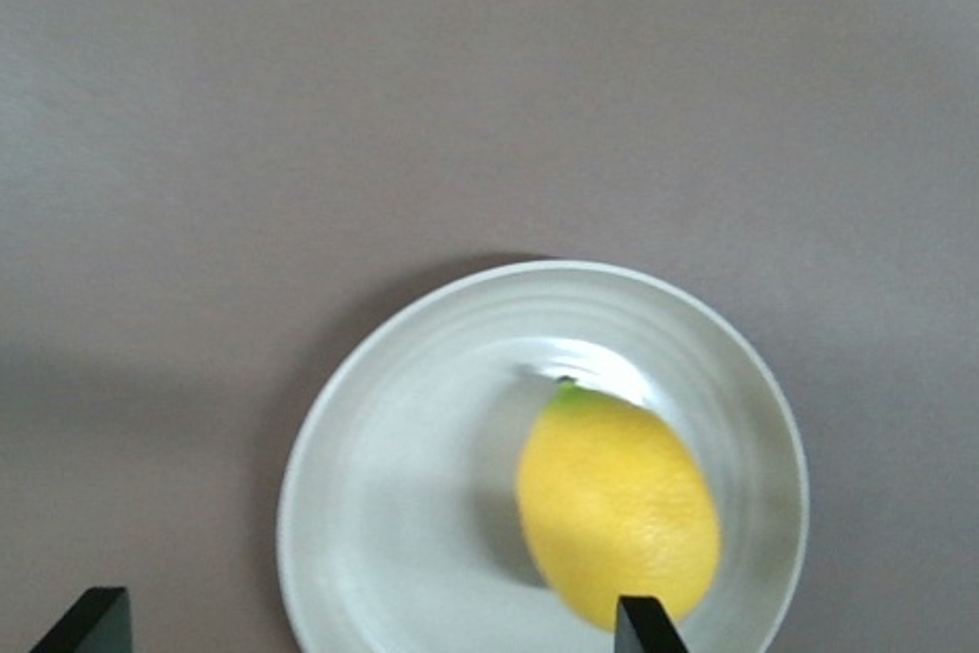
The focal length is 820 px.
**How wide does the lemon measure (cm)?**
7.1 centimeters.

**What's the depth of the cream plate at pixel (431, 630) in this frame (cm)?**
31.1 centimeters.

**How far is the lemon from where the picture was taken (cm)?**
26.1 centimeters.

